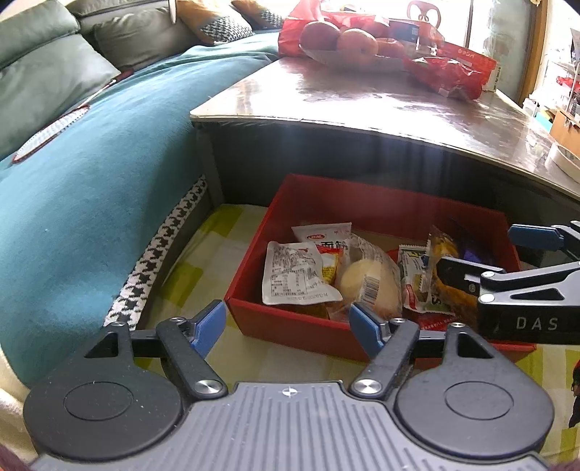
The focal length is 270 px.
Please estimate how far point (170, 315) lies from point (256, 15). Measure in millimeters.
Roughly 1796 mm in a straight line.

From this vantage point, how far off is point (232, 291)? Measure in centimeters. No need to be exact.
Depth: 22 cm.

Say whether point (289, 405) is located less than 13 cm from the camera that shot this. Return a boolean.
true

